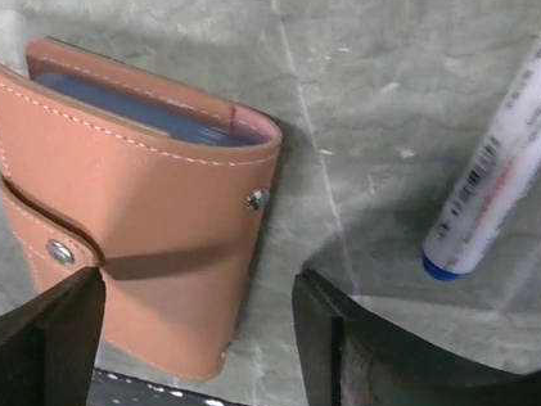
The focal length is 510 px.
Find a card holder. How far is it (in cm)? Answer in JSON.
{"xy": [115, 195], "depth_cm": 12.5}
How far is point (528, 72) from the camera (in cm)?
8.7
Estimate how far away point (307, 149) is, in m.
0.12
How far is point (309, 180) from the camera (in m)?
0.13
